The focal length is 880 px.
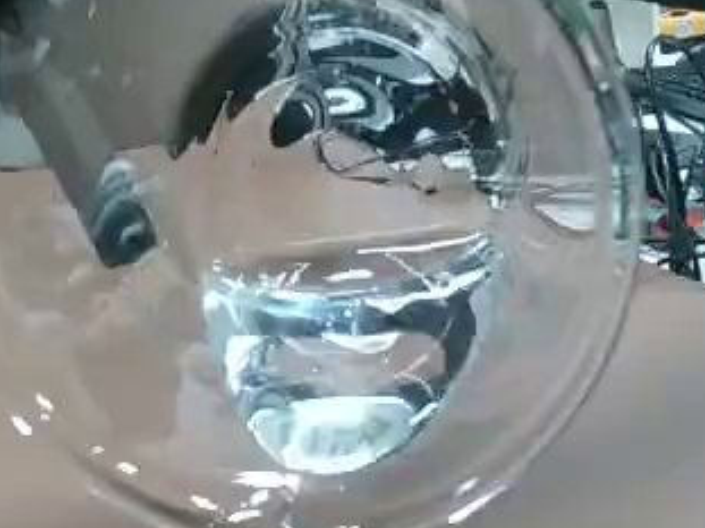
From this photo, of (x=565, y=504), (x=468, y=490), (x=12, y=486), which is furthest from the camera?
(x=12, y=486)

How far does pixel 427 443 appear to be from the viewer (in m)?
0.176

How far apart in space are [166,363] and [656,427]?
0.342 m

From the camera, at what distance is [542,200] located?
18.6cm

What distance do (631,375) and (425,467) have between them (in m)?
0.373

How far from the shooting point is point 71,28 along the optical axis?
0.184 metres

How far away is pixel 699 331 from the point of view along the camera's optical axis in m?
0.555

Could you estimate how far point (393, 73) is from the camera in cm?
19.3

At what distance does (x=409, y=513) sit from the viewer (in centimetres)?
17.3

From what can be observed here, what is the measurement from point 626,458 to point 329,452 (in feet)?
0.984

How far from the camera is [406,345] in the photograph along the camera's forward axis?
18.7 cm

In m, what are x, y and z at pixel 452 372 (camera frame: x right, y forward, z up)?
(0.021, 0.182, -0.023)

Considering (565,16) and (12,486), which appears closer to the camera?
(565,16)

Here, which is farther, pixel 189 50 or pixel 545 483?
pixel 545 483

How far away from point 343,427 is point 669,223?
57.3 cm

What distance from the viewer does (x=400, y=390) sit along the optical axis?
18.3 centimetres

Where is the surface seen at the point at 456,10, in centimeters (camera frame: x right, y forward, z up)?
(2.1, 18.5, 5.1)

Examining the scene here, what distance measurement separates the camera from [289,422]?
18.3cm

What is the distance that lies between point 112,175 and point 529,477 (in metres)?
0.302

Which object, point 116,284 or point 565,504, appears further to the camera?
point 565,504

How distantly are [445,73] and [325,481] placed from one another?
8.8 cm

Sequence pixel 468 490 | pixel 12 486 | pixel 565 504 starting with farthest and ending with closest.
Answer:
pixel 12 486 → pixel 565 504 → pixel 468 490

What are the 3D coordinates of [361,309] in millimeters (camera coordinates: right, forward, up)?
(2, 193, -10)
